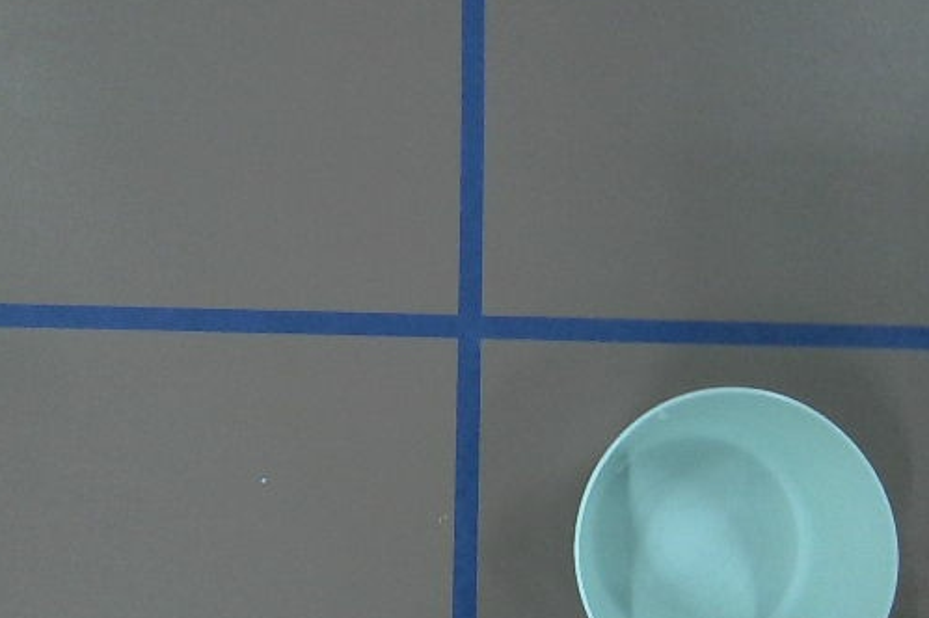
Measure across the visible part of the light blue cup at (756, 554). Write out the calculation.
True span ≈ 12.3 cm
Edge pixels: (576, 554), (896, 554)
Span in pixels = 896 - 576 = 320 px
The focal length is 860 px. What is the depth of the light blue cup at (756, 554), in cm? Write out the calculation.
Distance = focal length * true span / span in pixels = 860 * 12.3 / 320 = 33.1 cm
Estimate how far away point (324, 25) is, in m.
0.380
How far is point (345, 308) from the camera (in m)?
0.372
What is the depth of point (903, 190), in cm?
37.8
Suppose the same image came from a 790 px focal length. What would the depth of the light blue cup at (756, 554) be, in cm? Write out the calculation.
Distance = focal length * true span / span in pixels = 790 * 12.3 / 320 = 30.4 cm
